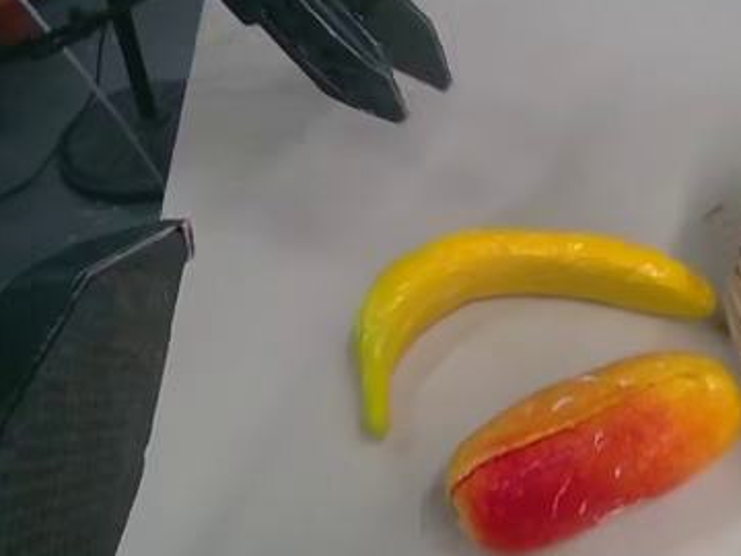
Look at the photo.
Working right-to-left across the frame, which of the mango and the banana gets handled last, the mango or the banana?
the banana

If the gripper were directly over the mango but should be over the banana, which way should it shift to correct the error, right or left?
left

